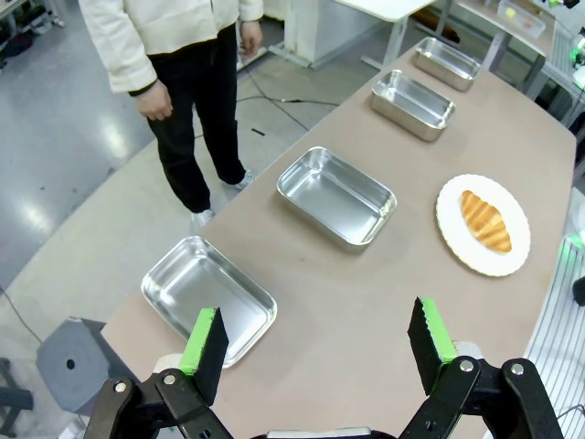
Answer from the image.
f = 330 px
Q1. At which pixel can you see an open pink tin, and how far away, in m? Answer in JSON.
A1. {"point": null, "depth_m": null}

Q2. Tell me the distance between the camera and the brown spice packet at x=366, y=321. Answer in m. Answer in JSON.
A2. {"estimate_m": null}

